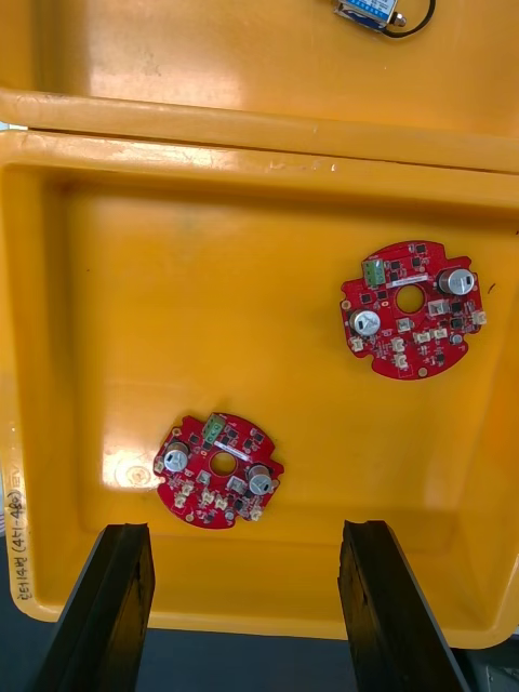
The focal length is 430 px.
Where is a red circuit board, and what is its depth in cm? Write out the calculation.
Location: (437, 337)
Opposite edges: (344, 323), (480, 297)
Apparent size = √((480 − 344)² + (323 − 297)²) = 138 px
Actual size ≈ 9.1 cm
Distance = focal length × actual size ÷ apparent size = 430 × 9.1 ÷ 138 = 28.4 cm
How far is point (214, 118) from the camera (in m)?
0.20
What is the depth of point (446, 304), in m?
0.28
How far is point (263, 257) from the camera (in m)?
0.28
